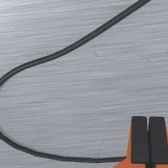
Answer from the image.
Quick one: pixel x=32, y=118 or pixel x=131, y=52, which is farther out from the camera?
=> Pixel x=32, y=118
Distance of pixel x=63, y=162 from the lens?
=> 0.208 meters
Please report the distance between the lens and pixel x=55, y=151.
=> 0.203 meters
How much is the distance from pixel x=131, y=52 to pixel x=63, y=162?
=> 0.099 meters
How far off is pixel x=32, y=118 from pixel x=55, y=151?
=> 0.030 meters
